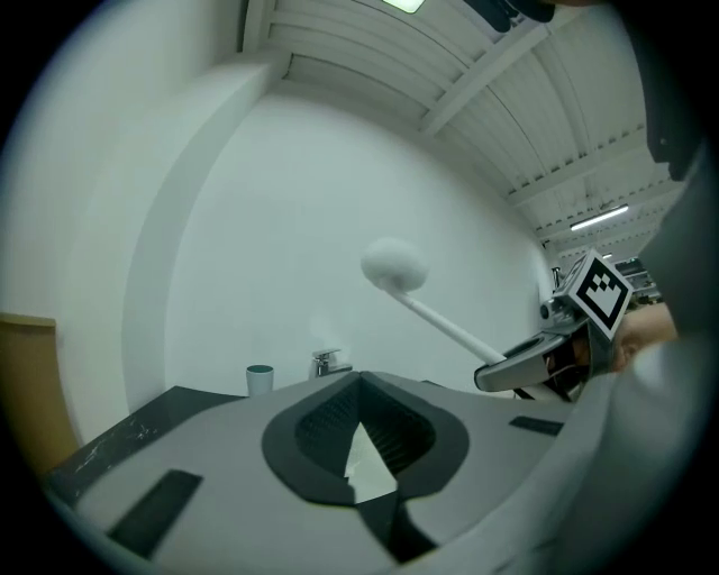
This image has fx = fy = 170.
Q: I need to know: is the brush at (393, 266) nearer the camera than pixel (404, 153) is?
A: Yes.
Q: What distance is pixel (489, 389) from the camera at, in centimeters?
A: 14.2
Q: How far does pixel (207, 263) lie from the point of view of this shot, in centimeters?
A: 48.4
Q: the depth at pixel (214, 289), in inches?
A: 19.2
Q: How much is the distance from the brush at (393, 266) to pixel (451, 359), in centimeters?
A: 92.5
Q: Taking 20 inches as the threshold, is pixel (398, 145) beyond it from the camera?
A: Yes.
